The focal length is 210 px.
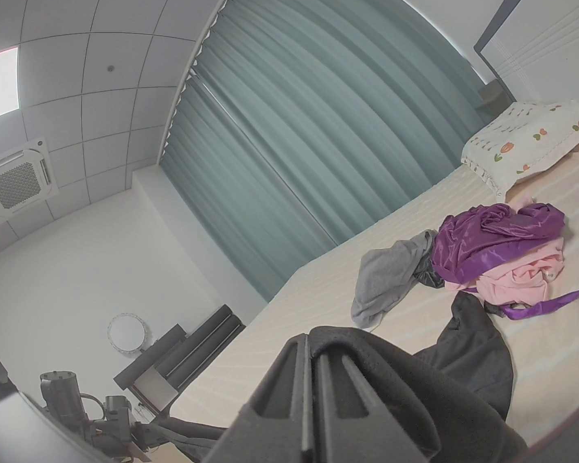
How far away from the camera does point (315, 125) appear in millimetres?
1547

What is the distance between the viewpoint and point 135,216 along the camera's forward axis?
282.4 centimetres

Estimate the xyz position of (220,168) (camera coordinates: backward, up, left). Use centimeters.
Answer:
(-231.5, 71.8, 79.7)

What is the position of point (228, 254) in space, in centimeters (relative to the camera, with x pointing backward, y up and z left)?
(-299.2, -33.2, 87.9)

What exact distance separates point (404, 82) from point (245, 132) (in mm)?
1436

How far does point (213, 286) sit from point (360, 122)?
2.533m

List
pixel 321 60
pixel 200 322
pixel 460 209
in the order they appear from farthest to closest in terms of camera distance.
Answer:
pixel 200 322 > pixel 321 60 > pixel 460 209

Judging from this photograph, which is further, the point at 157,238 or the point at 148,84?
the point at 157,238

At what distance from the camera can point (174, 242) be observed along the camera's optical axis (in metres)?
2.738

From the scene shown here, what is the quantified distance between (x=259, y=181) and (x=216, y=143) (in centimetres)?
69.5

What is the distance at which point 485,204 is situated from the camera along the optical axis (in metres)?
0.465

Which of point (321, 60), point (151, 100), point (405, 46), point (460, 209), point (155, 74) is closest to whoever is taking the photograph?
point (460, 209)

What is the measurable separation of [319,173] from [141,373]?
9.012 ft

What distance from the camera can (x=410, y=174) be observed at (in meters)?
1.337

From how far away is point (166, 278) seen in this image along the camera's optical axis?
2.729 m

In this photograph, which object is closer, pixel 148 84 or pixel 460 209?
pixel 460 209

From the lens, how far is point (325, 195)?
5.838 feet

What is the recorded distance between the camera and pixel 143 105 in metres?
1.920

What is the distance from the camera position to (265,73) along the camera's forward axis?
1.537 m

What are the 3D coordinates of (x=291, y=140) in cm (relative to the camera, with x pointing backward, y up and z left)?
(-171.1, 77.3, -1.2)

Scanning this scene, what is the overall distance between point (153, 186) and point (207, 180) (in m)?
1.034

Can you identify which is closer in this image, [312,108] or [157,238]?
[312,108]

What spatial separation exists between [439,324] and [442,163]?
1330 mm
